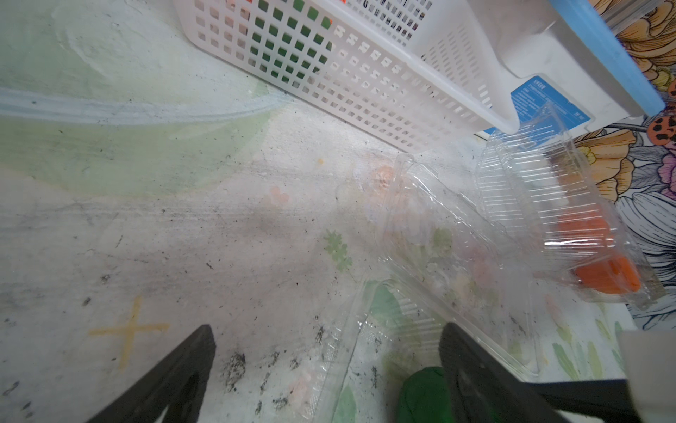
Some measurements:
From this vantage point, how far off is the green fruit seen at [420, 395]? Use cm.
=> 16.6
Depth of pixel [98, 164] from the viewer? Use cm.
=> 14.5
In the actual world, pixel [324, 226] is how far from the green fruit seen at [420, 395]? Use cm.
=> 13.3
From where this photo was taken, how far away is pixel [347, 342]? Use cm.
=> 17.6
